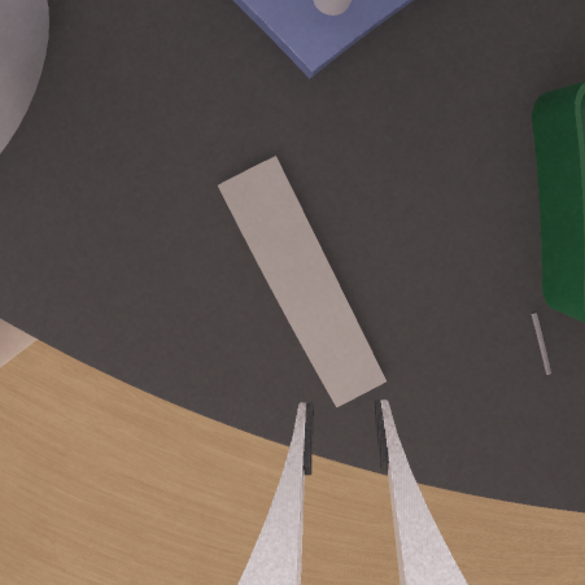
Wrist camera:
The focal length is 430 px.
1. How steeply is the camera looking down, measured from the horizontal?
roughly 76°
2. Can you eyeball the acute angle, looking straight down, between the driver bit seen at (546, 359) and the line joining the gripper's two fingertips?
roughly 67°
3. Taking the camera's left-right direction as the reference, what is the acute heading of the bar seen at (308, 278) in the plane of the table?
roughly 63°
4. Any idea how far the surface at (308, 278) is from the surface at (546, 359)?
roughly 16.3 cm
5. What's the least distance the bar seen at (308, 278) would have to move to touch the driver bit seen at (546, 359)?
roughly 9.8 cm
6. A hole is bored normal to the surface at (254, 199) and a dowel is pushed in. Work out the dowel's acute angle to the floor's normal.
roughly 0°
